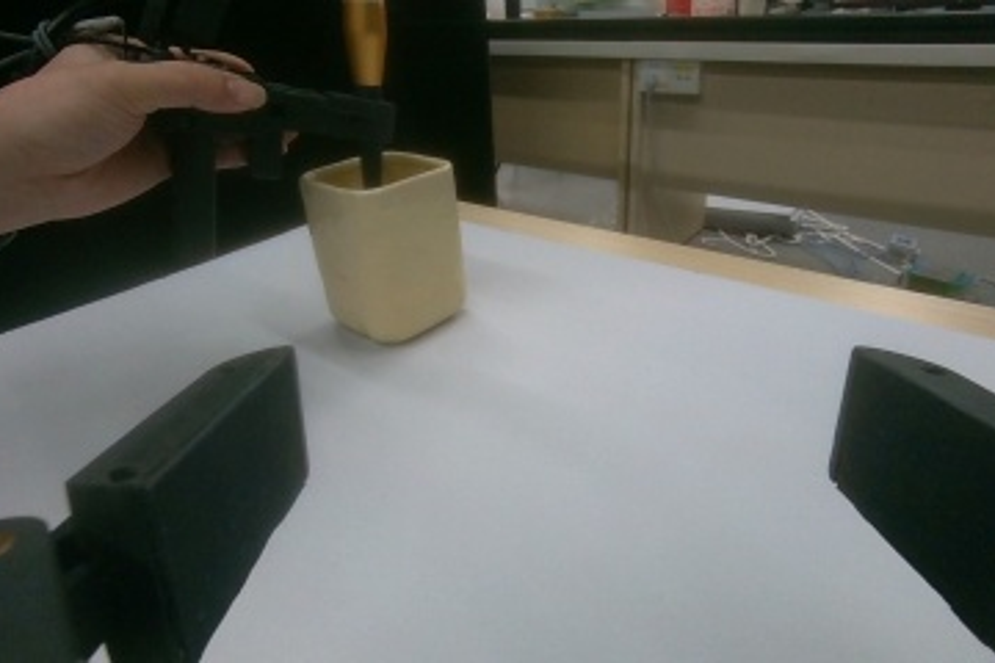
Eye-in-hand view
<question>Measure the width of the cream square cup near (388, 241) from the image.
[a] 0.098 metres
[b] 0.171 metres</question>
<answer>a</answer>
